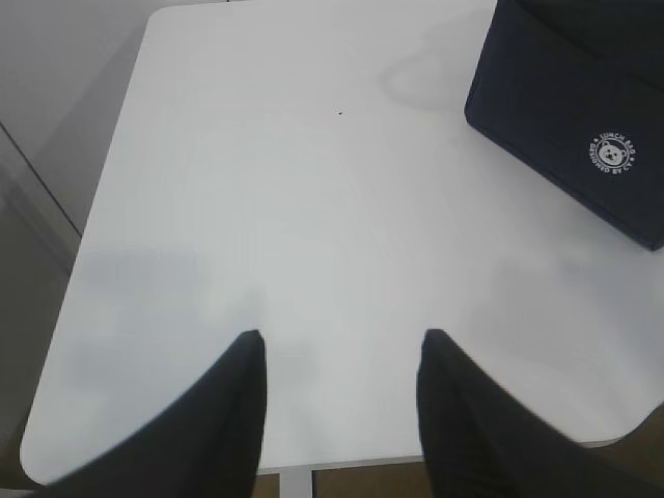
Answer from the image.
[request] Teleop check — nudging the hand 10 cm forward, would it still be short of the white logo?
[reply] yep
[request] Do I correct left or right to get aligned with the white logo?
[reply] right
